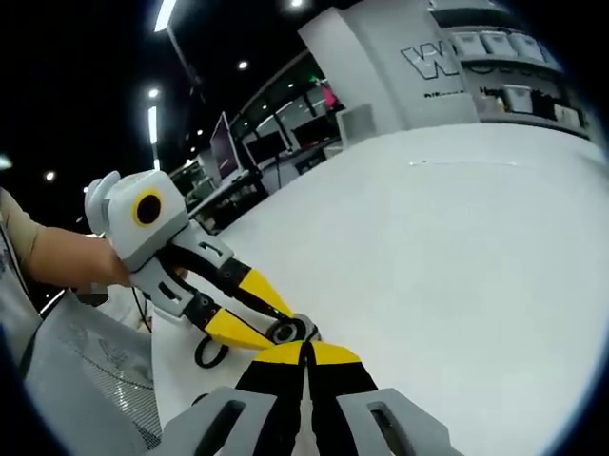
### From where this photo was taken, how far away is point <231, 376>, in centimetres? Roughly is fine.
14 cm from the camera.

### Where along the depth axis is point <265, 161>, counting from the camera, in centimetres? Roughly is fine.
Estimated at 228 cm.

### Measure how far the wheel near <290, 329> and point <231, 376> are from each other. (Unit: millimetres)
Approximately 74 mm.

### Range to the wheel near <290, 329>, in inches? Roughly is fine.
Somewhere near 5 in.

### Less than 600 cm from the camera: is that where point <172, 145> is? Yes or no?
Yes.

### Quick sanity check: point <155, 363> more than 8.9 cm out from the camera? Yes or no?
Yes.

